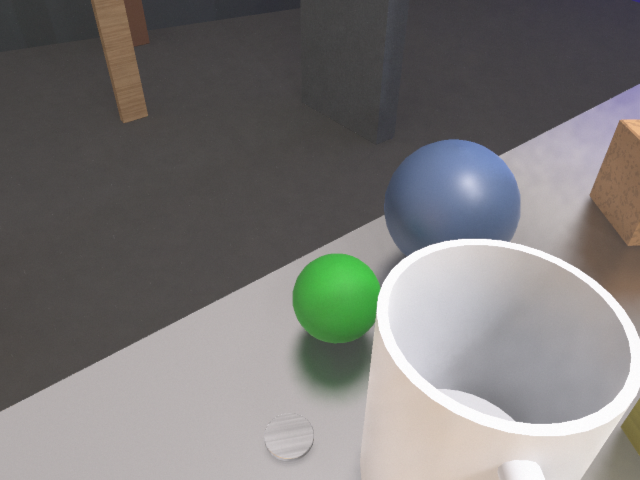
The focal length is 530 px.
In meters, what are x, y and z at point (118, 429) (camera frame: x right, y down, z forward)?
(-0.079, 0.074, 0.209)

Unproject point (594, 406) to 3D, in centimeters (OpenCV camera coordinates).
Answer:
(8.1, 4.9, 15.6)

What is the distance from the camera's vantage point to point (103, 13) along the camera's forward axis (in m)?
1.90

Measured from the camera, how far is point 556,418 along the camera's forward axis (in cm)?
18.4

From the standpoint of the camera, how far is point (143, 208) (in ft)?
5.62

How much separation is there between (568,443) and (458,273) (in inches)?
2.64

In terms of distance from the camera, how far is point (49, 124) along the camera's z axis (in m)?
2.15

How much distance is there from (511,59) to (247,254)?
1950 mm

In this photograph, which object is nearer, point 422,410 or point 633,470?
point 422,410

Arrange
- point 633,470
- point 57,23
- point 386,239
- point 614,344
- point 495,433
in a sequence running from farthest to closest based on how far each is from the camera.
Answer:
point 57,23, point 386,239, point 633,470, point 614,344, point 495,433

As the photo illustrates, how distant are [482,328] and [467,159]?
3.32 inches

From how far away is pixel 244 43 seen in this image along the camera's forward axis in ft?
9.46

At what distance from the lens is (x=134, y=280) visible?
4.779 ft

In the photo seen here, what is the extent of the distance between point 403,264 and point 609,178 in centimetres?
21.4

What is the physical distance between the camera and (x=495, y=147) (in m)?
2.04

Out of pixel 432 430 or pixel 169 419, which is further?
pixel 169 419

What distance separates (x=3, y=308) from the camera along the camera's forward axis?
1.37m
